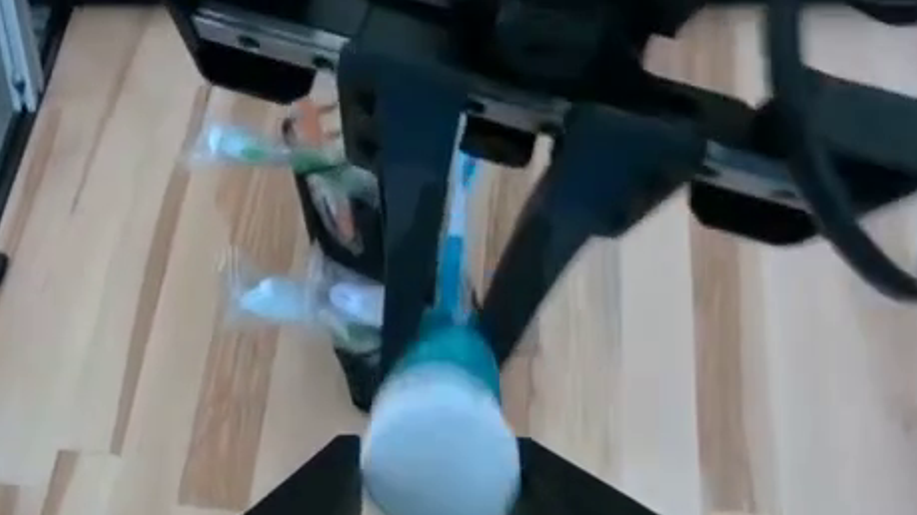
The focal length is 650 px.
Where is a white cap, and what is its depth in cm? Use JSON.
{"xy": [440, 446], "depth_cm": 8.7}
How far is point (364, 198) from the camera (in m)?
0.415
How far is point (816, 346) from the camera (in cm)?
38.9
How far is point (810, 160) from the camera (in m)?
0.142
